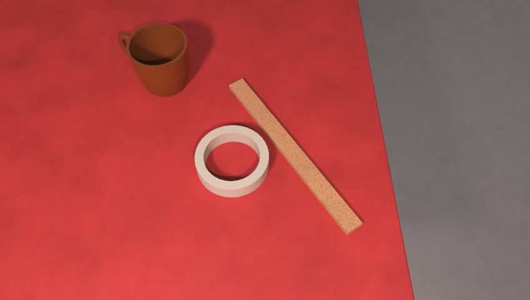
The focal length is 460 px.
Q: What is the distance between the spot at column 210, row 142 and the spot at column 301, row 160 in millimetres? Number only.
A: 128
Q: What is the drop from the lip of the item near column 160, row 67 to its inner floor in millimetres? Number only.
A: 67
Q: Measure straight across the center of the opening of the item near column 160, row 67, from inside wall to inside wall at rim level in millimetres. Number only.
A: 78
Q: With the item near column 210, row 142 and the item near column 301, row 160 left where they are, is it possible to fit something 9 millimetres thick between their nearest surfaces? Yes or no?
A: Yes
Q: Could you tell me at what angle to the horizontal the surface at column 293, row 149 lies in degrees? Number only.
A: 0
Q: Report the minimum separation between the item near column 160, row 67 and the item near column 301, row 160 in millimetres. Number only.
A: 62
